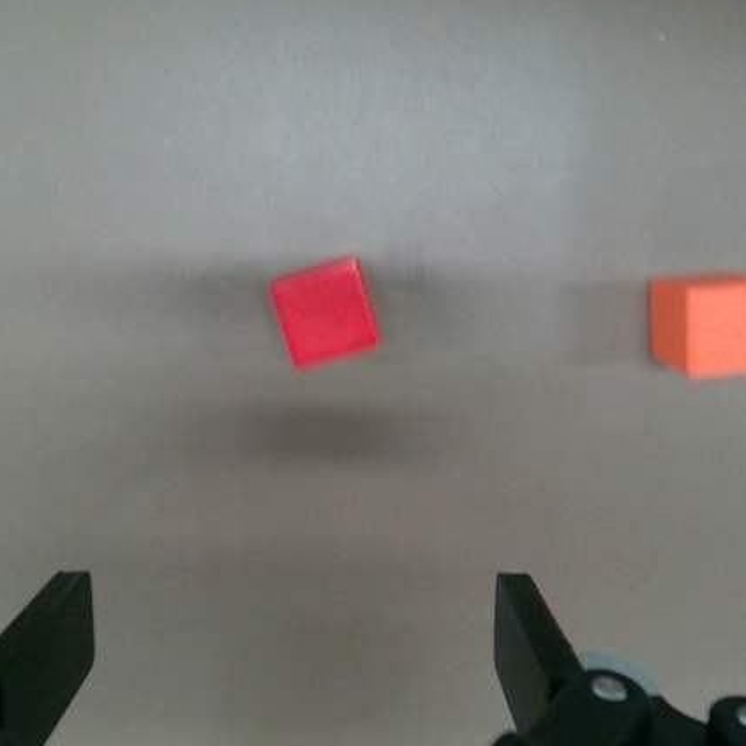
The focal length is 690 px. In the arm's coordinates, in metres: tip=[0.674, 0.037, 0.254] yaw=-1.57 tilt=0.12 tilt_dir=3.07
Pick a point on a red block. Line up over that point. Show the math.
Red block: pixel (323, 305)
Spot straight below the gripper: (323, 358)
Offset right in the picture ≈ 0.001 m
Offset up in the picture ≈ 0.030 m
Picture right, in the arm's axes = (cos(yaw), sin(yaw)) = (cos(-1.57), sin(-1.57)) = (0.001, -1.000)
Picture up, in the arm's axes = (-sin(yaw), cos(yaw)) = (1.000, 0.001)
Move = offset right * picture right + offset up * picture up = 0.001 * (0.001, -1.000) + 0.030 * (1.000, 0.001) = (0.030, -0.001) m
Target = tip + move = (0.674, 0.037) + (0.030, -0.001) = (0.704, 0.036) m
Length of the move = sqrt(0.030^2 + (-0.001)^2) = 0.030 m
Lined up to begin with (within 0.02 m)? 0.030 >= 0.02, so no
